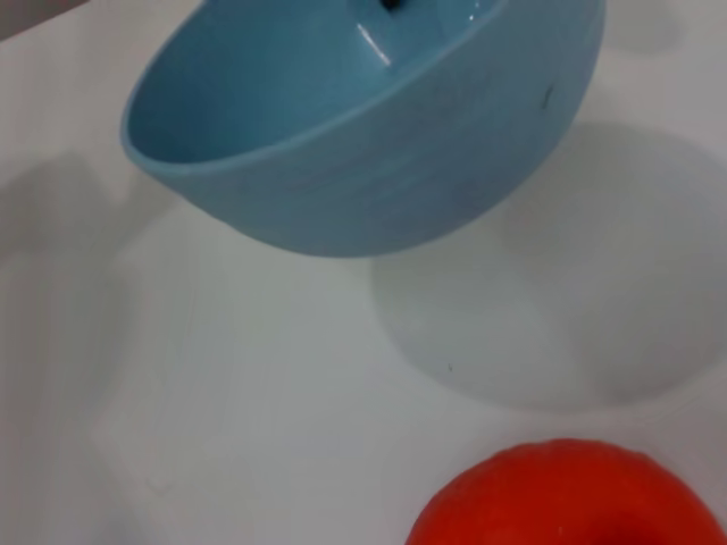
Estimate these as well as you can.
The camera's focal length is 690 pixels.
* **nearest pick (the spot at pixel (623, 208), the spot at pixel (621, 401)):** the spot at pixel (621, 401)
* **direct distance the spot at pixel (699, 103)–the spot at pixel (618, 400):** 0.148m
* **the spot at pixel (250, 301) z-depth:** 0.306m
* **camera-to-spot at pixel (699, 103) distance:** 0.300m
